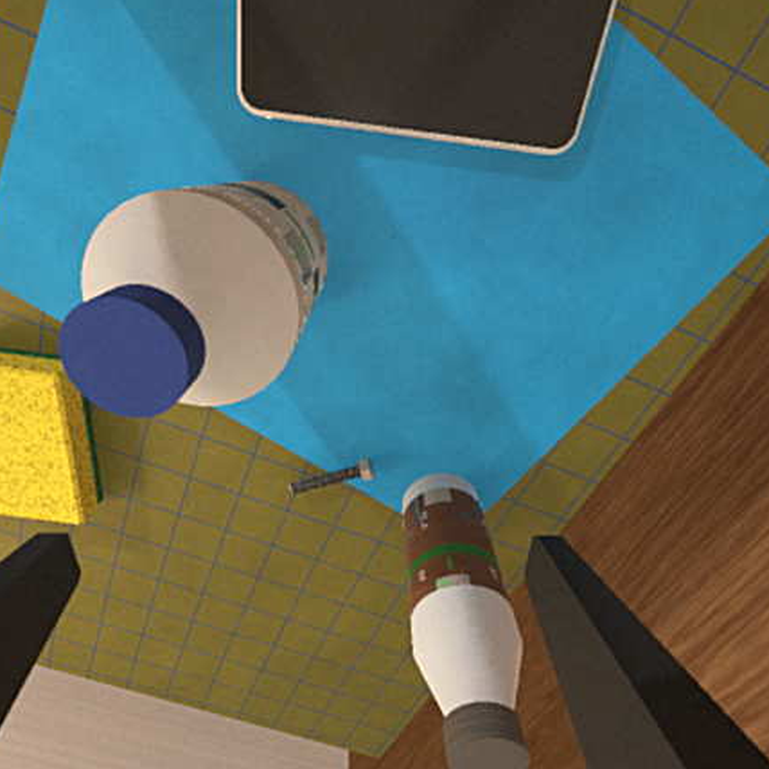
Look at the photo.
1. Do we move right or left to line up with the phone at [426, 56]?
Right, as far as I can tell.
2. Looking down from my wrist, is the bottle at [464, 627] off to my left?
No
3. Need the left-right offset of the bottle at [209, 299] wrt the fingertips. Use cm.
Close to 2.7 cm to the left.
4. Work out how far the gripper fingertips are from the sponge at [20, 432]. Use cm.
About 24.0 cm.
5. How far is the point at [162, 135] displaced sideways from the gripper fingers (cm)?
Should be 7.6 cm to the left.
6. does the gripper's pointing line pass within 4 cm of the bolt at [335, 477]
No
